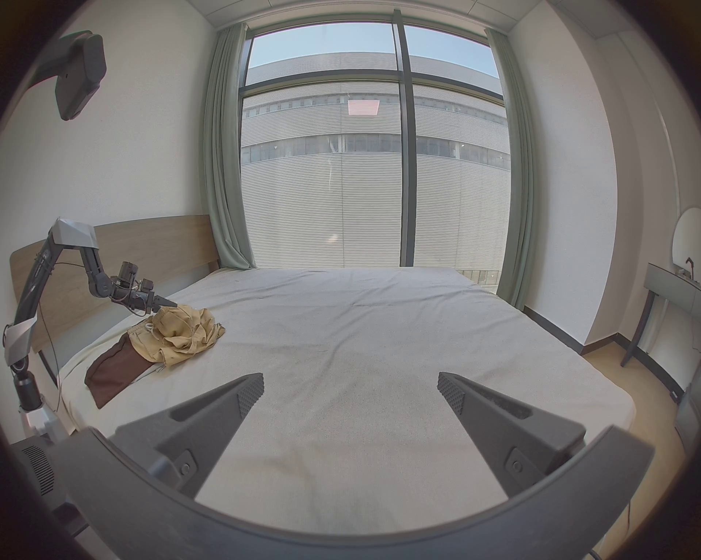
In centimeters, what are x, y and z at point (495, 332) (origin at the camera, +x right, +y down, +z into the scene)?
(52.8, 18.8, 56.1)

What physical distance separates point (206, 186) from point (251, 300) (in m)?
1.094

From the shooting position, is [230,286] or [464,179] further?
[464,179]

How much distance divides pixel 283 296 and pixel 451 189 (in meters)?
1.478

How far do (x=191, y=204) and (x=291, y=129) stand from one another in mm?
1010

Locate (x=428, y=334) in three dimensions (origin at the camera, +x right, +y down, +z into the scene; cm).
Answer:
(26.2, 18.2, 58.6)

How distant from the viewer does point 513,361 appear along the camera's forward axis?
409 millimetres

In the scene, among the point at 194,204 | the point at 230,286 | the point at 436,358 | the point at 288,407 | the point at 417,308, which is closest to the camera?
the point at 288,407

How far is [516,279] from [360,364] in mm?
1708

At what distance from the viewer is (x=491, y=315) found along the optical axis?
682 millimetres

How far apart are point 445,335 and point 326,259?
3.939ft

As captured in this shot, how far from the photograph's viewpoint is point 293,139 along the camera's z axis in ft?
4.266

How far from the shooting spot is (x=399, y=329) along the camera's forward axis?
626mm

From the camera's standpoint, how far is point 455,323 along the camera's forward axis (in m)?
0.641

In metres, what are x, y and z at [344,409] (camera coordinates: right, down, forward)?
(-0.011, 0.265, 0.342)

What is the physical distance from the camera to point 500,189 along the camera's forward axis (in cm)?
129.0

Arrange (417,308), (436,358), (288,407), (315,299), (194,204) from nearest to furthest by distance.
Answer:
(288,407) → (436,358) → (417,308) → (315,299) → (194,204)

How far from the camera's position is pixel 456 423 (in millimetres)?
279

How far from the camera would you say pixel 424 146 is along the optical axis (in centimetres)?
123.7

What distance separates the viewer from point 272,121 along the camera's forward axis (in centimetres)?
123.8

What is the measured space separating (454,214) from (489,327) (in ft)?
3.686

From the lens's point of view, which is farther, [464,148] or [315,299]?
[464,148]
